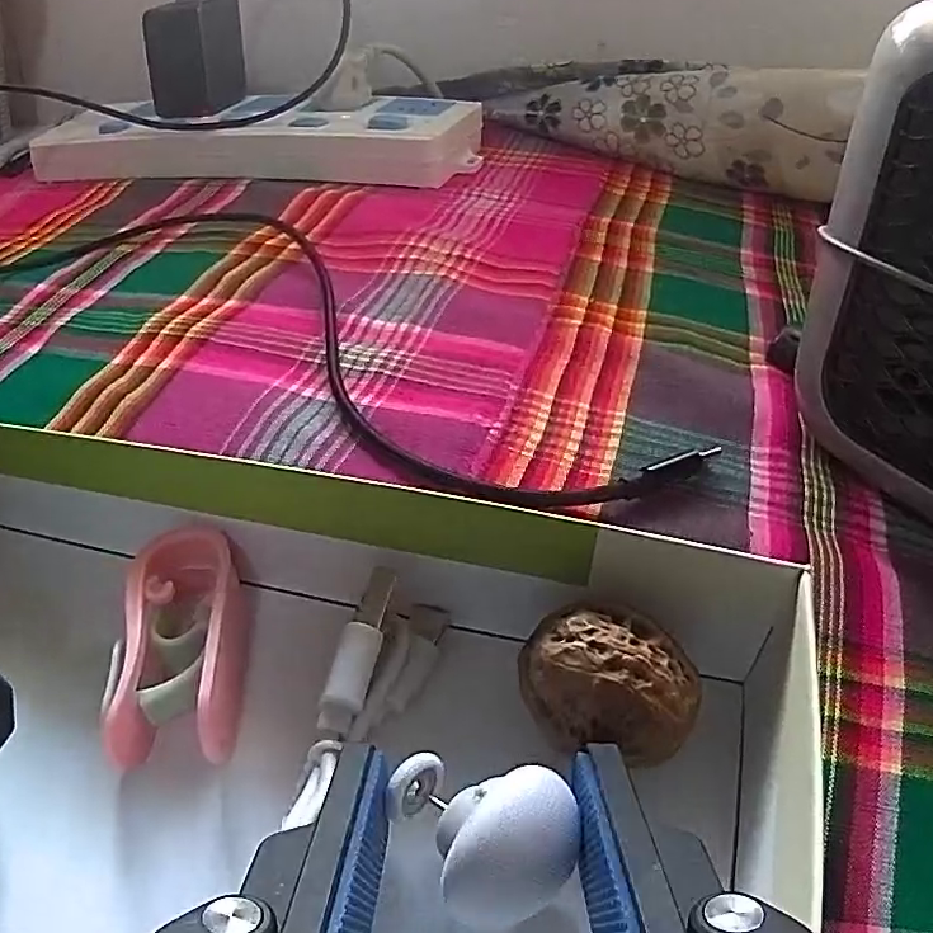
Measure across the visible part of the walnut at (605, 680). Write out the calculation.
True span ≈ 3.1 cm
Edge pixels: (518, 662), (701, 700)
Apparent span = √((701 − 518)² + (700 − 662)²) = 187 px
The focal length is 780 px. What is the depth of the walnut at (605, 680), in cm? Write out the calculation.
Distance from the camera = focal length × true span ÷ apparent span = 780 × 3.1 ÷ 187 = 12.9 cm
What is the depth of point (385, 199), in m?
0.309
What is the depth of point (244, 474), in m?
0.140
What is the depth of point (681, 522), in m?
0.182
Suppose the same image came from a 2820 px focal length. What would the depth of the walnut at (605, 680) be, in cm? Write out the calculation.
Distance from the camera = focal length × true span ÷ apparent span = 2820 × 3.1 ÷ 187 = 46.7 cm
